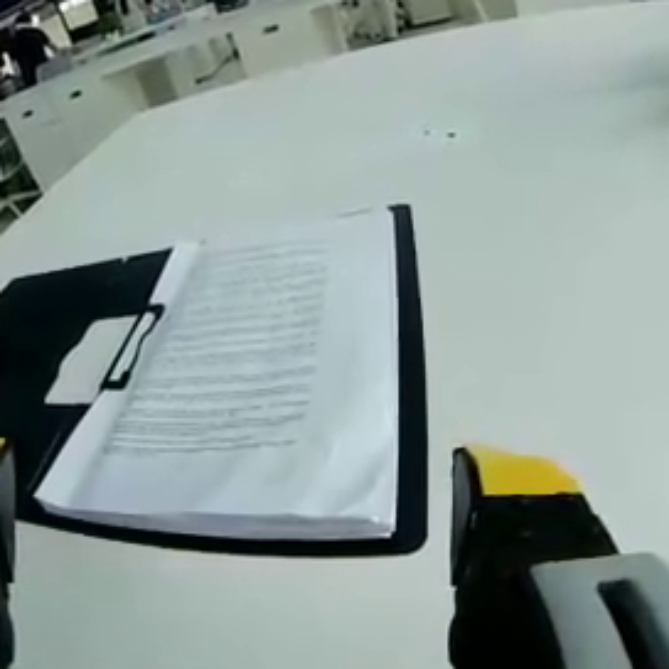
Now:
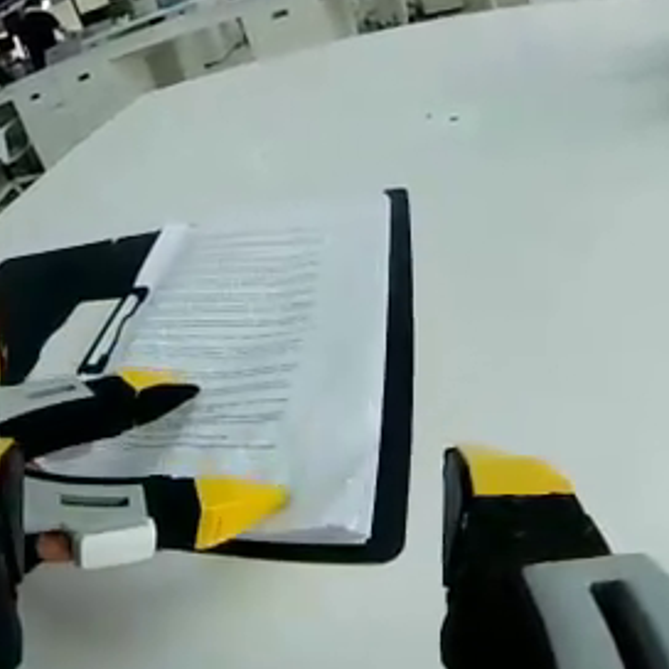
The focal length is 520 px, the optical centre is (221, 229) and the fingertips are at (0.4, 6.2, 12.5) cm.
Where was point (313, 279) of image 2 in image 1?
[323, 287]
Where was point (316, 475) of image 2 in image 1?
[338, 472]
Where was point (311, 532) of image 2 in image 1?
[334, 527]
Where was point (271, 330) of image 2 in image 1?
[286, 335]
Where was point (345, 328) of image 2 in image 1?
[357, 333]
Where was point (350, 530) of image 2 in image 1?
[375, 522]
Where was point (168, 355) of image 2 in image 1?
[188, 365]
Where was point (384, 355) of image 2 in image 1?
[397, 358]
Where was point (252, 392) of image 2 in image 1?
[272, 396]
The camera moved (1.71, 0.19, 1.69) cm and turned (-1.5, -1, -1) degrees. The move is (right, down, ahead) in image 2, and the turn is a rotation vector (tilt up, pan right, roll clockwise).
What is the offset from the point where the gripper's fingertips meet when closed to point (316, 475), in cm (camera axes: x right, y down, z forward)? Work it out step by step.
In image 1: (338, 472)
Lens distortion: too large to triangulate
Estimated depth ≈ 21.5 cm
Right of the camera ≈ 4.3 cm
Down from the camera ≈ 11.2 cm
Offset = (right, down, depth) − fingertips = (4.3, 11.2, 21.5) − (0.4, 6.2, 12.5) = (3.9, 5.0, 9.0) cm
Between the fingers? no
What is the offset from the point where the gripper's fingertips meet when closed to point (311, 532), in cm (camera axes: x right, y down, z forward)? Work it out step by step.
In image 1: (334, 527)
Lens distortion: too large to triangulate
Estimated depth ≈ 19.5 cm
Right of the camera ≈ 3.9 cm
Down from the camera ≈ 13.1 cm
Offset = (right, down, depth) − fingertips = (3.9, 13.1, 19.5) − (0.4, 6.2, 12.5) = (3.5, 6.9, 7.0) cm
Between the fingers? no
